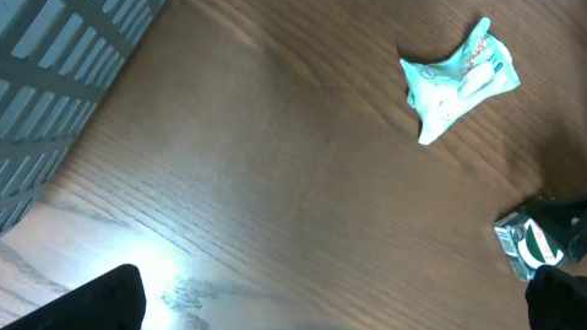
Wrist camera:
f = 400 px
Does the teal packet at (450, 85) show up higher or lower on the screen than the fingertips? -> In the photo, the teal packet at (450, 85) appears higher than the fingertips.
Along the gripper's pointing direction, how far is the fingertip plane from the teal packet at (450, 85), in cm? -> 27cm in the pointing direction.
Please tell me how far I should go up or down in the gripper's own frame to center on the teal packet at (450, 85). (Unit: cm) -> It's 3cm down in the gripper's frame.
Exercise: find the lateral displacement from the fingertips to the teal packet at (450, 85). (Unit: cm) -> It's 10cm right.
